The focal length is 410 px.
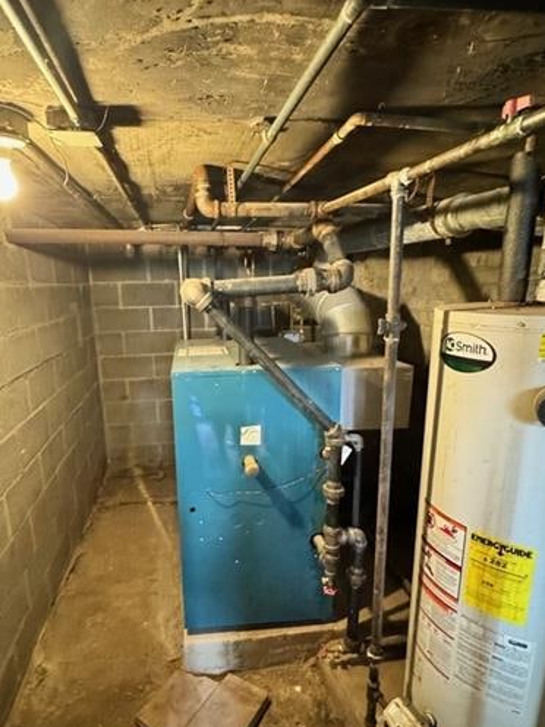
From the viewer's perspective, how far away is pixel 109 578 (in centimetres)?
241

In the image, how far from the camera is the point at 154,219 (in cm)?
296

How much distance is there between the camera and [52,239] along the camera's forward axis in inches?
79.0

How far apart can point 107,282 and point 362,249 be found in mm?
2361

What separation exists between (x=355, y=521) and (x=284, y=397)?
0.62 m

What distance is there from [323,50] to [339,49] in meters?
0.11

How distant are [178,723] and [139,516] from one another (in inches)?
68.2

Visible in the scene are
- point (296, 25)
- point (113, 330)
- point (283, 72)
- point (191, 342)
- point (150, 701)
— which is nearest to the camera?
point (296, 25)

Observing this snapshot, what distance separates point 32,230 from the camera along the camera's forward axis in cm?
197

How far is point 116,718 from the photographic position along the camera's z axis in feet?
5.18

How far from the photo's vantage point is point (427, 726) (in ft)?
4.08

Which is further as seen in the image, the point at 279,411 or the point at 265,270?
the point at 265,270

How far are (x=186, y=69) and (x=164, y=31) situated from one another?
0.48 feet

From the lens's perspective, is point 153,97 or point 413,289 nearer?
point 153,97

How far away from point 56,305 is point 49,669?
2.08m

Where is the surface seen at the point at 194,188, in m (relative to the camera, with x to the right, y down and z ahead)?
(-0.36, -0.74, 1.83)

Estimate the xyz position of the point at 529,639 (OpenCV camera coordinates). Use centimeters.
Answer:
(65, 72, 108)

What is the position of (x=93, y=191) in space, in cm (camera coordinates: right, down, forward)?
(-87, -81, 197)

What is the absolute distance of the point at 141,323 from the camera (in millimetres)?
3814

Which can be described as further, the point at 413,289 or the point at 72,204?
the point at 413,289

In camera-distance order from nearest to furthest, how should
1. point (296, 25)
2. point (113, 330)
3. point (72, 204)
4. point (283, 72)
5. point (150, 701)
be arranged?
point (296, 25)
point (283, 72)
point (150, 701)
point (72, 204)
point (113, 330)

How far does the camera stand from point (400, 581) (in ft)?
7.82

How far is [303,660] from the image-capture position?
1.88m
